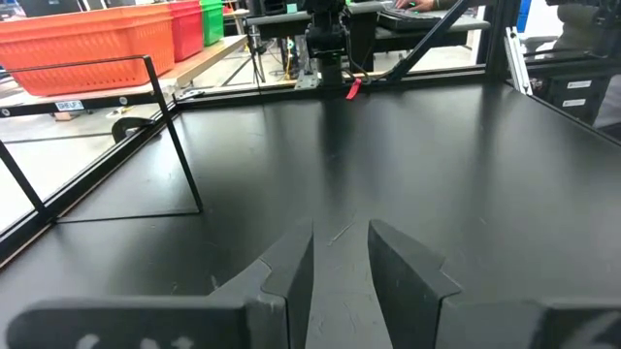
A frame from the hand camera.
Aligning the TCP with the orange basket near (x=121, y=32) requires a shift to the left.
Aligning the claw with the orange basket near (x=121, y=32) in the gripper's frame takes 20 centimeters left and 9 centimeters up.
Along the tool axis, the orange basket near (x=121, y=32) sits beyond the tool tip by 24 centimeters.
